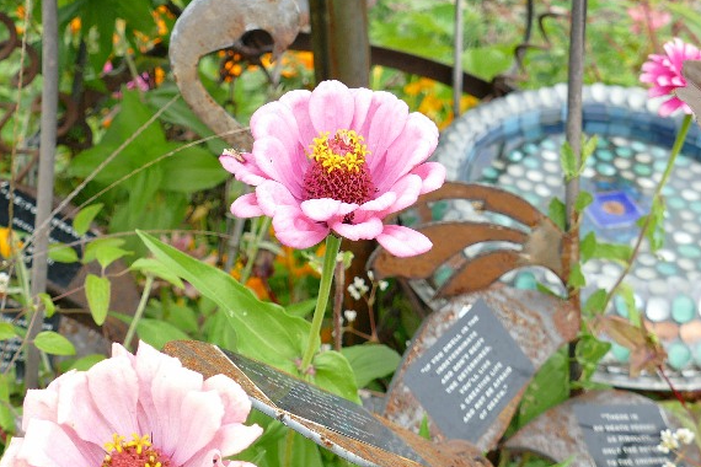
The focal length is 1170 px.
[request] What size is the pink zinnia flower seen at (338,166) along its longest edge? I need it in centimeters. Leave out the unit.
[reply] 10.7
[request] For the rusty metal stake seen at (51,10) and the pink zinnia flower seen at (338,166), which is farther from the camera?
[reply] rusty metal stake
